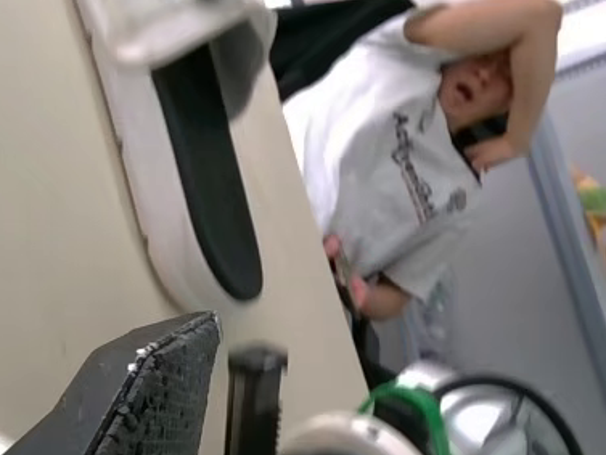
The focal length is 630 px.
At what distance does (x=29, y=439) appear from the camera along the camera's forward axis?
6.6cm

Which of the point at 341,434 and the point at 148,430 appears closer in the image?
the point at 148,430

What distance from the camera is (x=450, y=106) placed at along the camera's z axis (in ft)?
3.31

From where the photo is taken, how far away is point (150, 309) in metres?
0.25

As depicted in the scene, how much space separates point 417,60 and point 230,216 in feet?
2.63

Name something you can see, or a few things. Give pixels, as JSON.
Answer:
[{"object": "person", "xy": [407, 174]}]

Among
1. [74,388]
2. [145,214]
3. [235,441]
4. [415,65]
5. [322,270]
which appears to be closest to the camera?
[74,388]

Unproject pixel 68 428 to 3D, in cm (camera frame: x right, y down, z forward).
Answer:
(-2.4, 2.1, 6.6)

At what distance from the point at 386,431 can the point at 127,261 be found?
0.12 metres

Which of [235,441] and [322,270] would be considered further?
[322,270]

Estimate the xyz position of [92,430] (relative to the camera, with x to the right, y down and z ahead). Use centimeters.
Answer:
(-2.1, 2.1, 6.5)

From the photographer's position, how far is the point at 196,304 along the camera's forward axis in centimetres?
27.3

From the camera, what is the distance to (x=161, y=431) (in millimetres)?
79

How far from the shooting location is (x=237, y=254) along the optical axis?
283 mm

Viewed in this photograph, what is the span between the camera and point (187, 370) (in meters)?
0.09

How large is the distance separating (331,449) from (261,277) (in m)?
0.14

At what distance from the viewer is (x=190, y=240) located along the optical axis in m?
0.26

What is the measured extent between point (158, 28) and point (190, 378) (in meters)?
0.20
